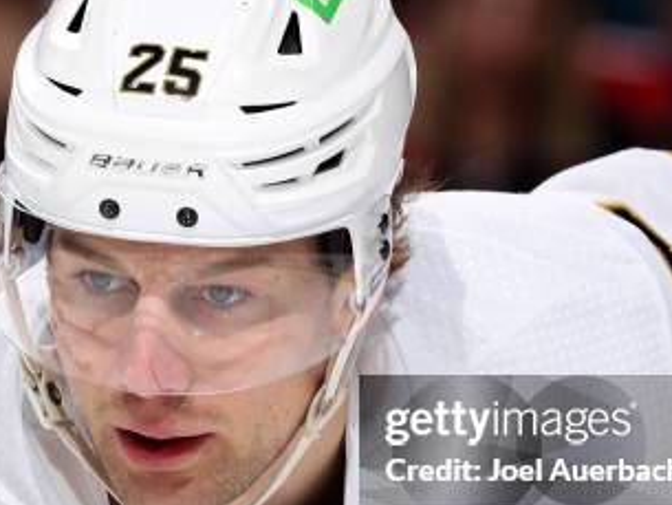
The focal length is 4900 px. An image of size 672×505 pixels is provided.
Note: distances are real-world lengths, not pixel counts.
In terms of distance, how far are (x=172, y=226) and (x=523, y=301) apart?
764 millimetres

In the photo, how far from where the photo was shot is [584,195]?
4.88m

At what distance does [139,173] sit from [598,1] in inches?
169

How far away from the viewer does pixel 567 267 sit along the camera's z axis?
15.1ft

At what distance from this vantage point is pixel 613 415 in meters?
4.54

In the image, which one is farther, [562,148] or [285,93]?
[562,148]

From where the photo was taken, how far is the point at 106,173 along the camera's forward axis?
152 inches

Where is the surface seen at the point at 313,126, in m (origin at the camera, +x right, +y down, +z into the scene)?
(-0.02, -0.10, 3.95)

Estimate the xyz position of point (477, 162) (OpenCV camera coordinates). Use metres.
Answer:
(0.22, -0.14, 7.53)

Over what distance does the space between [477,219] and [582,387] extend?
0.26 metres

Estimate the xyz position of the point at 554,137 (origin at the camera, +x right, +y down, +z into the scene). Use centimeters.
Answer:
(34, -18, 767)

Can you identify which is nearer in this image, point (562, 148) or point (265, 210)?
point (265, 210)

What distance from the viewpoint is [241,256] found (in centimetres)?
398

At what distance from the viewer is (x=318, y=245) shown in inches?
161

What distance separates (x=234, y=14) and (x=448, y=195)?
86cm

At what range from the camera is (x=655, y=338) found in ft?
15.0

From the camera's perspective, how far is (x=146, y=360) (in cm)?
391

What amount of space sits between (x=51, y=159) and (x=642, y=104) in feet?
13.4

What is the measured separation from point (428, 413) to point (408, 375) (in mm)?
46

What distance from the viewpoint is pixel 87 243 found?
3983mm

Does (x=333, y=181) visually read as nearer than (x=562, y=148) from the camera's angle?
Yes
